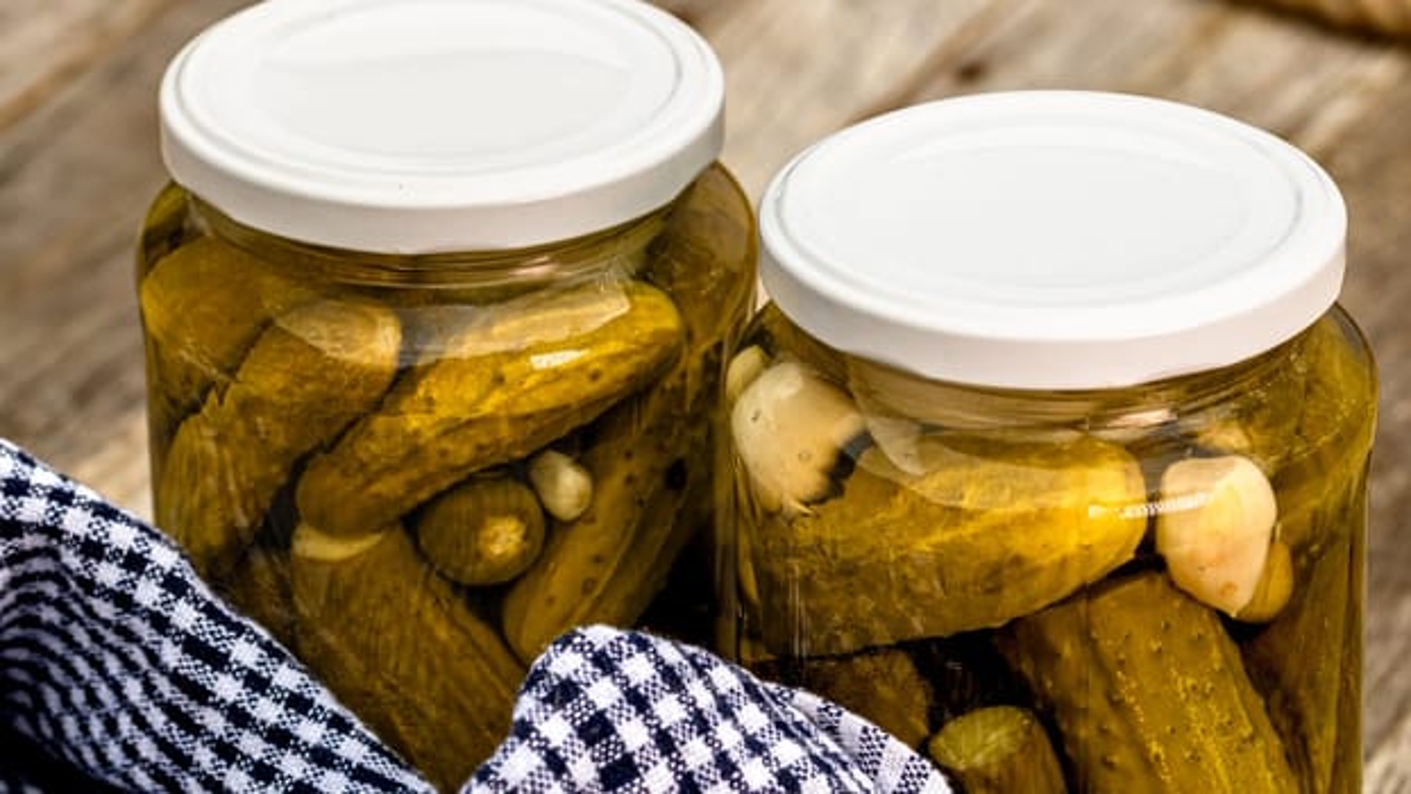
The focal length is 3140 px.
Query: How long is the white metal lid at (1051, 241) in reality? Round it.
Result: 0.08 m
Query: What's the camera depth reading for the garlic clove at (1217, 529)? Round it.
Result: 0.44 m
